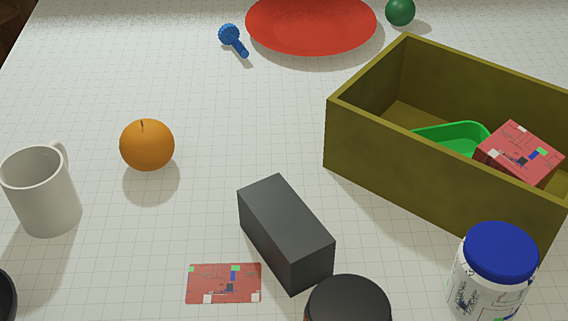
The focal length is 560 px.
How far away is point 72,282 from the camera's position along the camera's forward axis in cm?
65.6

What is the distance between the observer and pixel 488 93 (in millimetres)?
779

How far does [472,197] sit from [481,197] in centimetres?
1.1

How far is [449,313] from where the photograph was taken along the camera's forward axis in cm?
62.3

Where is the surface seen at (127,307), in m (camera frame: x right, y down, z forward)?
(-0.175, 0.166, 0.632)

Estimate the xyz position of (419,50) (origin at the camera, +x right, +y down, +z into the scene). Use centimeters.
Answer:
(19.5, -15.8, 81.0)

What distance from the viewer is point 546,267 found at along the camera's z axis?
66.5 centimetres

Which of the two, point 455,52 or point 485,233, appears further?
point 455,52

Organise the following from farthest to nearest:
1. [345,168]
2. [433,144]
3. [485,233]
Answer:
[345,168] > [433,144] > [485,233]

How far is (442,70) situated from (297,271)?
38.1 centimetres

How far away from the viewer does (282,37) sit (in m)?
1.022

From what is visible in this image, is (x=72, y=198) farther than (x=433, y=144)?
Yes

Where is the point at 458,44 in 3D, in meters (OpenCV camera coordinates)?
(0.312, -0.208, 1.007)

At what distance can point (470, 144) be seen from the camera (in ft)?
2.659

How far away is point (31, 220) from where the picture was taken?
0.678 meters

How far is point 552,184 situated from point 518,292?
0.258m

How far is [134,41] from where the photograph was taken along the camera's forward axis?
102.5 centimetres

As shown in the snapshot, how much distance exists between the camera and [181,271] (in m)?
0.666

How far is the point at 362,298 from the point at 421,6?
750 millimetres

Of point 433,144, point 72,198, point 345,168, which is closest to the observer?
point 433,144

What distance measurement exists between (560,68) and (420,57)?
30.2 centimetres

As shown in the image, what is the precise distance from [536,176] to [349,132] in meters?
0.223

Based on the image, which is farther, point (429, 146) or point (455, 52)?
point (455, 52)
